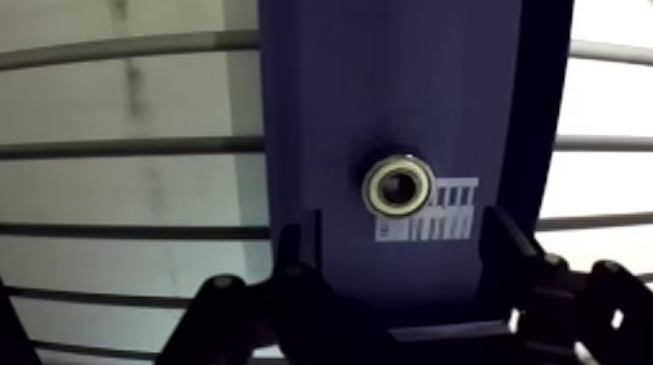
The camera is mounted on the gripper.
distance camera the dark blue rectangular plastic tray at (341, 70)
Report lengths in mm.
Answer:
Around 208 mm.
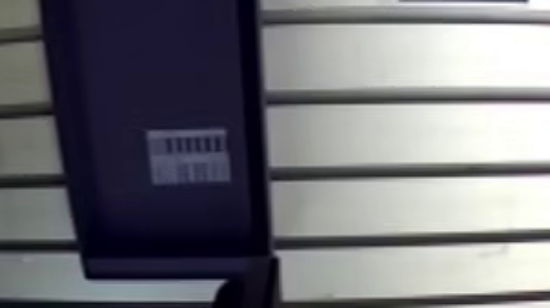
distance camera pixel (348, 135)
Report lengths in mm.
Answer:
Around 432 mm.
